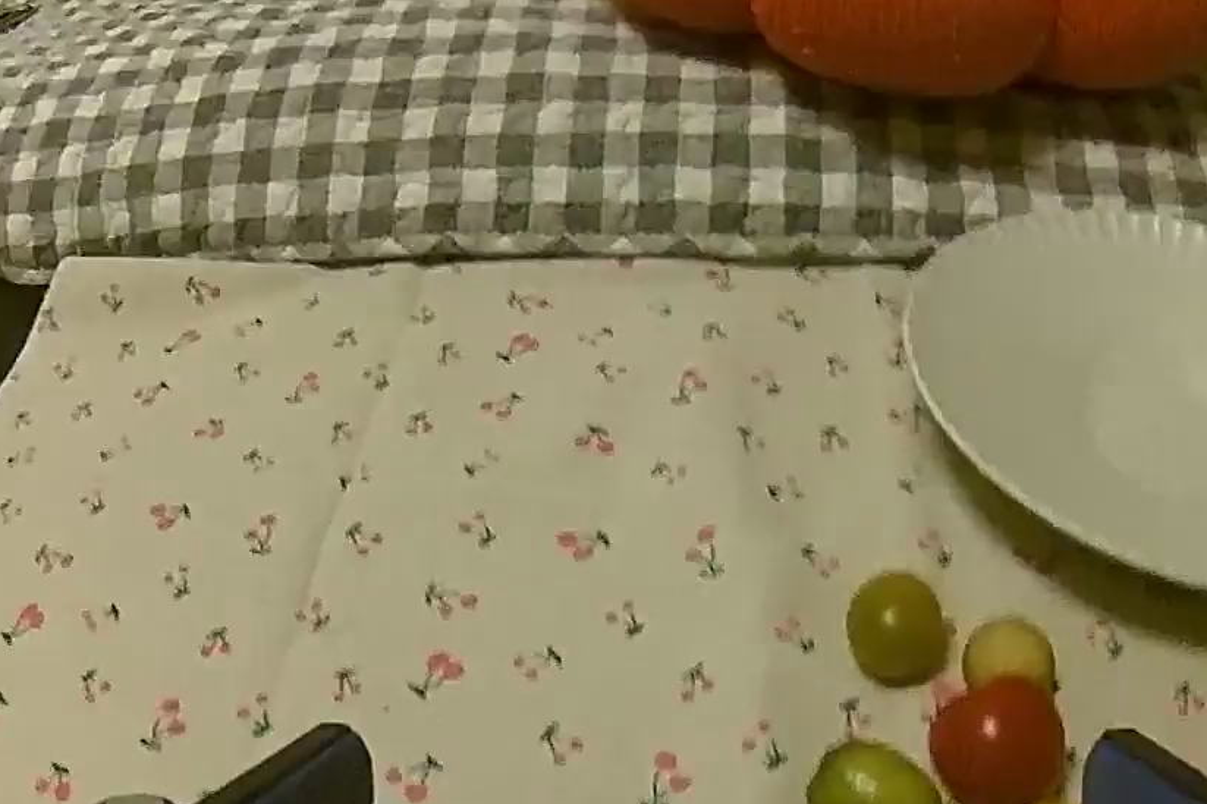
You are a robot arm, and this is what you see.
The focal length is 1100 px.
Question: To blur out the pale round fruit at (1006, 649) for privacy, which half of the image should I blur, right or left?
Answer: right

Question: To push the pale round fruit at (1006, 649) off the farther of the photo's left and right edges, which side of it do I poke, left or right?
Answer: right

